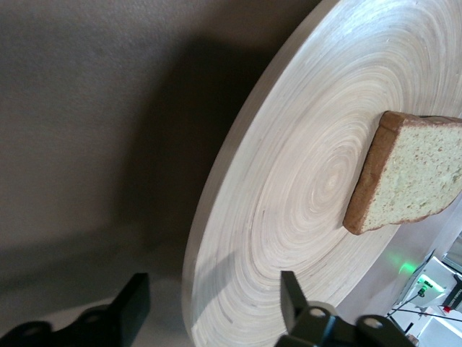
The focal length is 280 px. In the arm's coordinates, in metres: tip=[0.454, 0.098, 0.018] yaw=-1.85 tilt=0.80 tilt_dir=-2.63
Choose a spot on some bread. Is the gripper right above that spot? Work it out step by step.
Bread: pixel (411, 174)
Going straight down, the gripper lands at: (215, 282)
Offset right in the picture ≈ 0.205 m
Offset up in the picture ≈ -0.003 m
Picture right, in the arm's axes = (cos(yaw), sin(yaw)) = (cos(-1.85), sin(-1.85)) = (-0.276, -0.961)
Picture up, in the arm's axes = (-sin(yaw), cos(yaw)) = (0.961, -0.276)
Move = offset right × picture right + offset up × picture up = 0.205 × (-0.276, -0.961) + (-0.003) × (0.961, -0.276) = (-0.059, -0.196) m
New position = tip + move = (0.454, 0.098) + (-0.059, -0.196) = (0.395, -0.098) m
Length of the move = √((-0.059)² + (-0.196)²) = 0.205 m
Lined up (within 0.02 m)? 0.205 ≥ 0.02, so no
